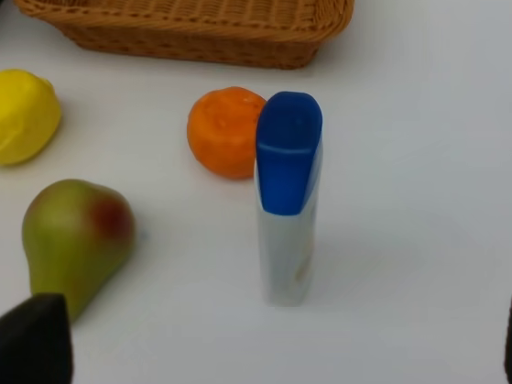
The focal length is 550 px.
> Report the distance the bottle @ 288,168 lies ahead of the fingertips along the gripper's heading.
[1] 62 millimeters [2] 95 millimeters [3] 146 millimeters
[3] 146 millimeters
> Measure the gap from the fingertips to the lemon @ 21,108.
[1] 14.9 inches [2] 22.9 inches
[1] 14.9 inches
